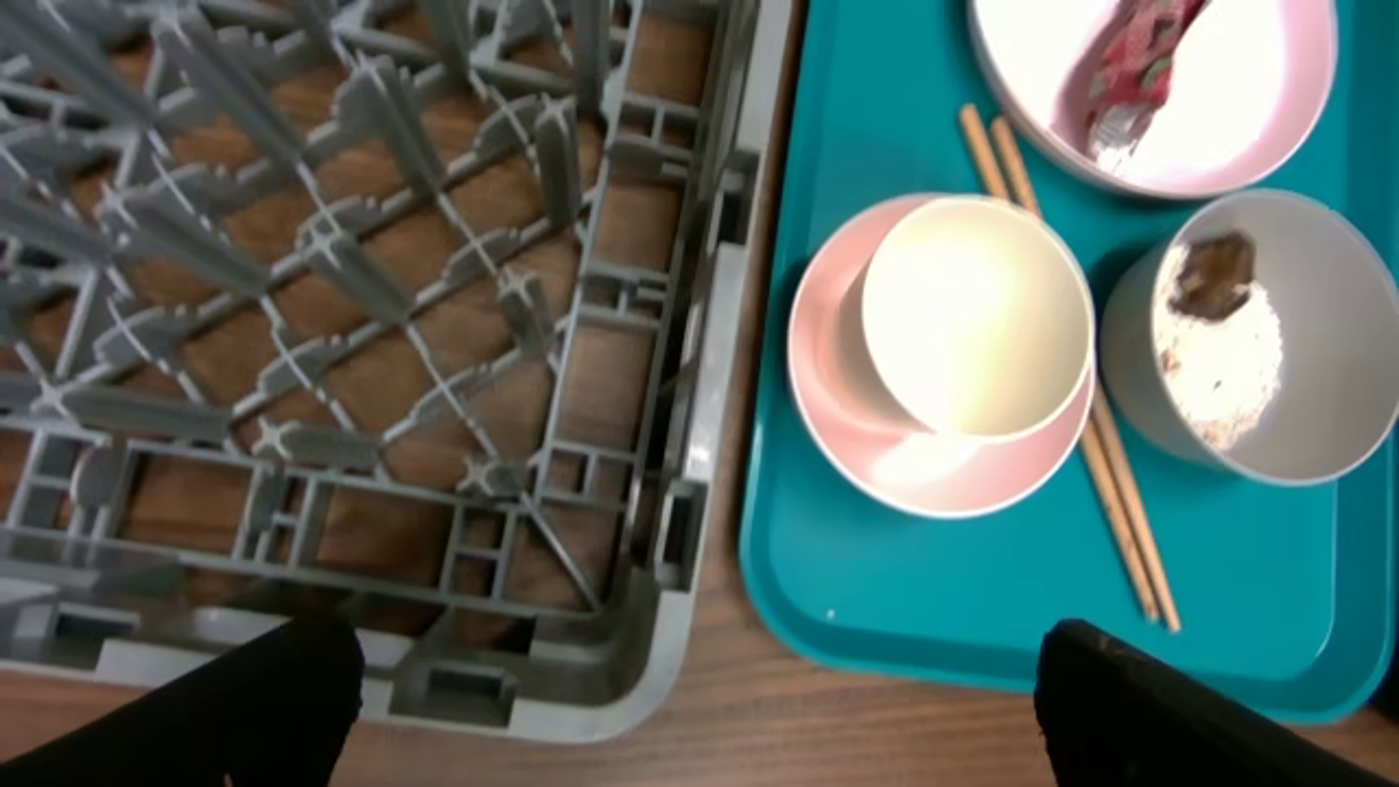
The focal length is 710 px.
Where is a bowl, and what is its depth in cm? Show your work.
Location: (1327, 412)
Edges: (1249, 193), (1249, 477)
Apparent span = 477 − 193 = 284 px
Physical span ≈ 12.1 cm
Distance = focal length × physical span / apparent span = 710 × 12.1 / 284 = 30.2 cm
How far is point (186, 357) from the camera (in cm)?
26.1
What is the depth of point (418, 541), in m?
0.266
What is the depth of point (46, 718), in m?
0.244
